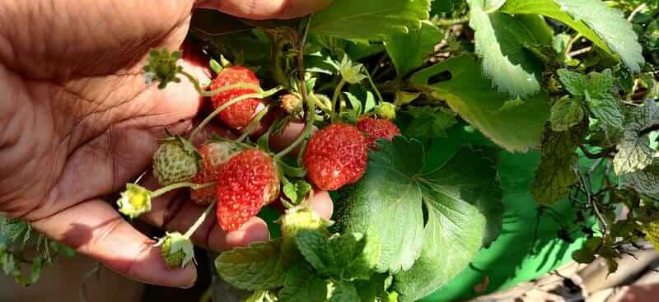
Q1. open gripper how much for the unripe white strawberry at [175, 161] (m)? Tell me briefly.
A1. Around 0.016 metres, I'd say.

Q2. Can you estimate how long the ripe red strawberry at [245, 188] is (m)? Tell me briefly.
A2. Around 0.031 metres, longest side.

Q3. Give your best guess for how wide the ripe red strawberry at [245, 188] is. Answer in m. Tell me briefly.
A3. About 0.021 metres.

